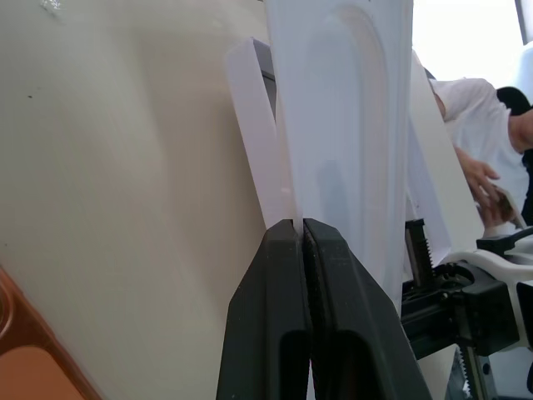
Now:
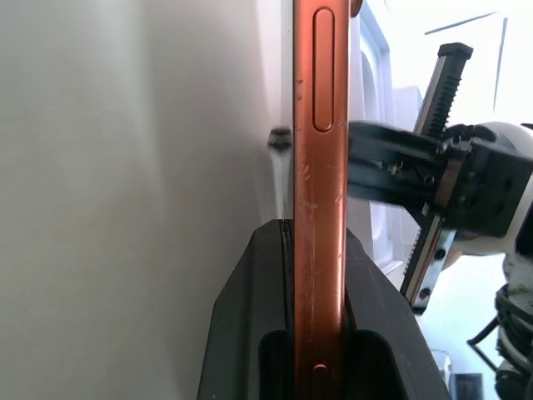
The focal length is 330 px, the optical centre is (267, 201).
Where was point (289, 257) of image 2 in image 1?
on the gripper
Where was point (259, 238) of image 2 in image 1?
on the gripper
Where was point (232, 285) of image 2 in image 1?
on the gripper
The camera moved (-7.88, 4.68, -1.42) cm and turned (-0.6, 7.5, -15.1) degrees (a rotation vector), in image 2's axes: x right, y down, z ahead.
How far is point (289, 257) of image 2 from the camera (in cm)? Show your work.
In image 1: it moves with the camera, so can't triangulate
Depth ≈ 7.1 cm
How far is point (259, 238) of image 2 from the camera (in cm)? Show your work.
In image 1: it moves with the camera, so can't triangulate
Depth ≈ 7.8 cm
